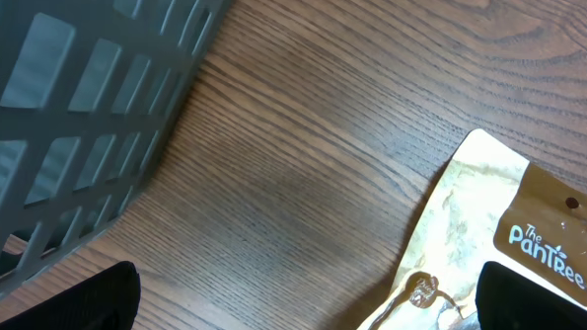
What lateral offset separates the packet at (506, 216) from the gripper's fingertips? Right by 5.1 in
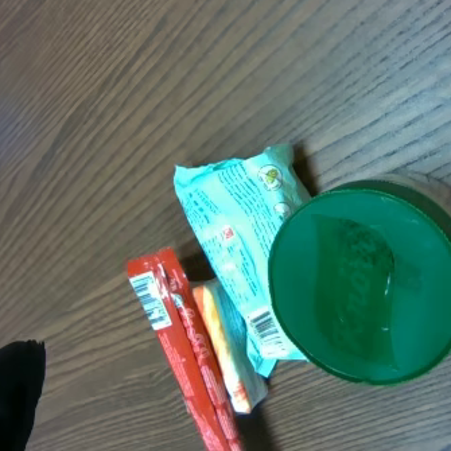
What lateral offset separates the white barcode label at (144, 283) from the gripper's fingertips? Left by 2.5 in
